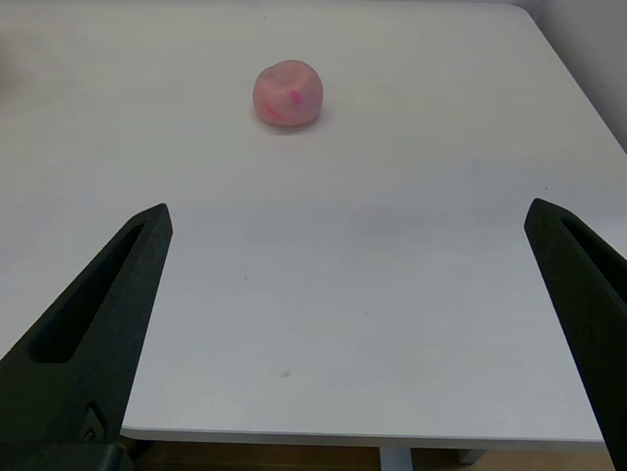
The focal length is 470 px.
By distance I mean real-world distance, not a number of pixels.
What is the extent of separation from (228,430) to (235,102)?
12.02 inches

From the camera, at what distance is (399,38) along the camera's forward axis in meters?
0.53

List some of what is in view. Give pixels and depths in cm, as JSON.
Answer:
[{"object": "peach", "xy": [288, 93], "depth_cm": 38.8}]

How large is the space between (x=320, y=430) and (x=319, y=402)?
1.4cm

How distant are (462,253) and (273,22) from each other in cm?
40.1

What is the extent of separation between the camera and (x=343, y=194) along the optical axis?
0.35 meters

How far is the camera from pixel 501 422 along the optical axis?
9.02 inches

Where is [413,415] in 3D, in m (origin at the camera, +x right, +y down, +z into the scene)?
(0.049, 0.089, 0.231)

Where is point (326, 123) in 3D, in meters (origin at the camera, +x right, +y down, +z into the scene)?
(0.011, -0.098, 0.411)

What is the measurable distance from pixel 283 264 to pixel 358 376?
0.09 meters

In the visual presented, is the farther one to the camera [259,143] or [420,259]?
[259,143]

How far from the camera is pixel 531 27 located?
0.56m

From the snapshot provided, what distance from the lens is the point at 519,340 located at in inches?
10.28

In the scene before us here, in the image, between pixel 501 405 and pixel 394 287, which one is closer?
pixel 501 405

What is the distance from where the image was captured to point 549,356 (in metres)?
0.26

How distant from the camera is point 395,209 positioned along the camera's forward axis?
1.099 ft

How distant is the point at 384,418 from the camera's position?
230mm

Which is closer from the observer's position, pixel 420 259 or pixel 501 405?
pixel 501 405
